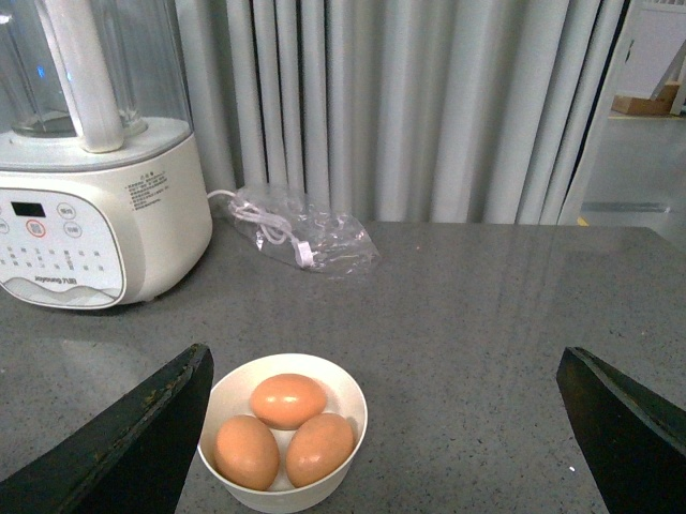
[request] TCP to the egg seen at (247, 449), side/vertical/depth components?
[reply] Left: 7.1 centimeters, then down: 17.5 centimeters, then forward: 10.3 centimeters.
[request] How deep is the white blender relative to the fingertips, in the gripper's pointing direction?
[reply] About 28.0 centimeters.
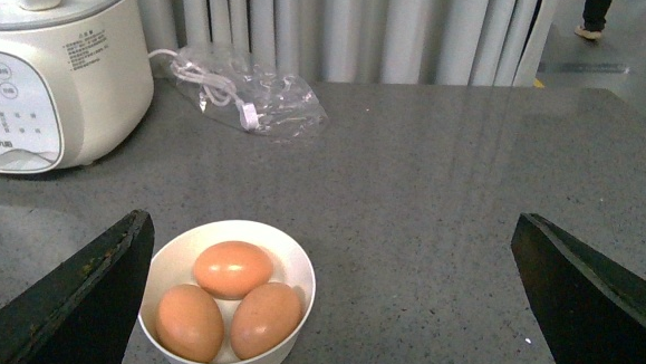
[request] TCP to the egg seen at (189, 323), side/vertical/depth components?
[reply] Left: 7.1 centimeters, then down: 17.6 centimeters, then forward: 10.1 centimeters.
[request] How deep is the white blender relative to the fingertips, in the gripper's pointing direction?
[reply] About 28.0 centimeters.
